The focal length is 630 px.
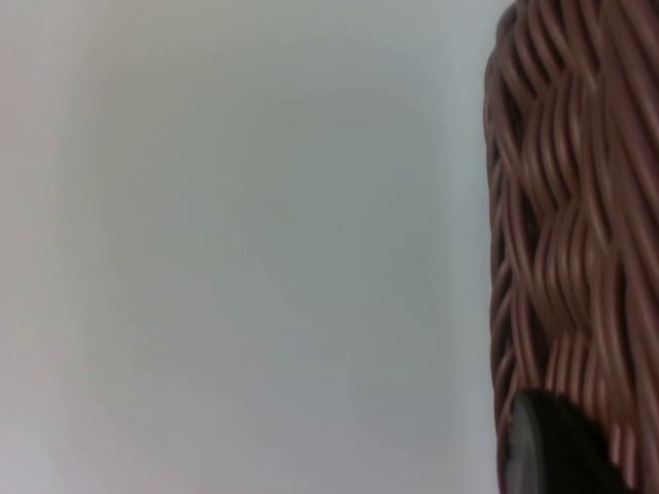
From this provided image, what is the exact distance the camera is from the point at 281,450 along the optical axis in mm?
359

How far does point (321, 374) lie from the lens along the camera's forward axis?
37.6 cm

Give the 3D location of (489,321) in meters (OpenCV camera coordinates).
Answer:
(0.102, 0.041, 0.413)

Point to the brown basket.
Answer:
(578, 226)

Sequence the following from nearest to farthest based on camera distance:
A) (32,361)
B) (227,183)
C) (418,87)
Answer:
1. (32,361)
2. (227,183)
3. (418,87)

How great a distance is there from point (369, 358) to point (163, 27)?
244 millimetres

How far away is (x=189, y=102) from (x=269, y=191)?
7.4cm

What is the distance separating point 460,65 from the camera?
45.9 centimetres

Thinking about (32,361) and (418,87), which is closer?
(32,361)

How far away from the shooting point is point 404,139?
0.431 metres

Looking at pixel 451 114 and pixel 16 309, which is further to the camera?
pixel 451 114

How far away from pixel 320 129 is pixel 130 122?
0.388 feet

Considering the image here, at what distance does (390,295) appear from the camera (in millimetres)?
401

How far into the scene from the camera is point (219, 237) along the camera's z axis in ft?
1.241

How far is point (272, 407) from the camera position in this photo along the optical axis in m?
0.363

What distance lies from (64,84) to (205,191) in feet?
0.334

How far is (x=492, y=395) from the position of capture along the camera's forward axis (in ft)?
1.328

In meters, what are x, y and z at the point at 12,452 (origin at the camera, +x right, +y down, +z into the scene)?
(-0.162, 0.098, 0.322)
